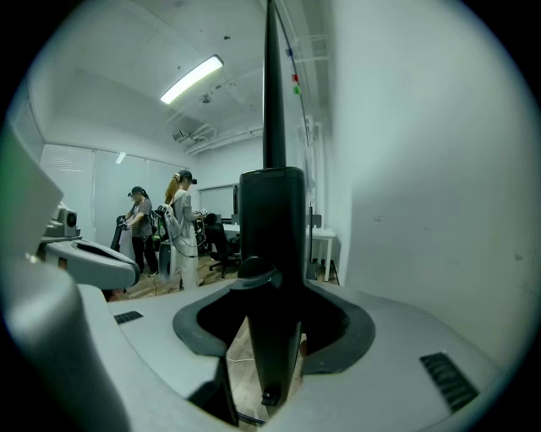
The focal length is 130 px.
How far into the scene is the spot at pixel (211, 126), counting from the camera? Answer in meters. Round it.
2.7m
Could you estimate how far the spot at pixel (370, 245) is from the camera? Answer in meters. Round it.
0.7m
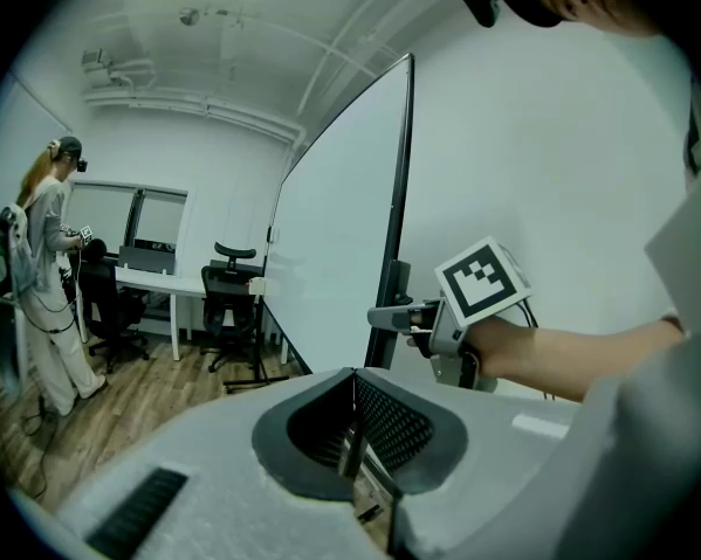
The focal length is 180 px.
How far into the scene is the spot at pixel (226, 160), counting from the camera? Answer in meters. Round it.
1.8m
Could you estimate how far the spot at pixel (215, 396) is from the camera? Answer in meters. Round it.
1.0m
